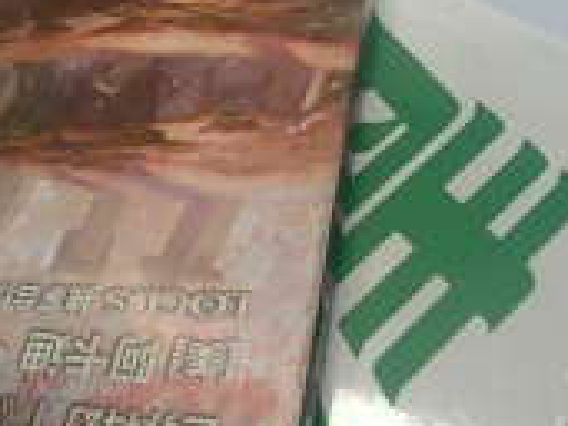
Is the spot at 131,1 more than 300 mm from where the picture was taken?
No
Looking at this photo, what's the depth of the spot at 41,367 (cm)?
Approx. 9.6 cm
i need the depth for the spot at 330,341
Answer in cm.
Approx. 9.5 cm
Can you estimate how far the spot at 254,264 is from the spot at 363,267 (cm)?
Approx. 1.6 cm
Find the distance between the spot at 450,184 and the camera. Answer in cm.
Approx. 10.5 cm
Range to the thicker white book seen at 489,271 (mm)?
Approx. 96 mm
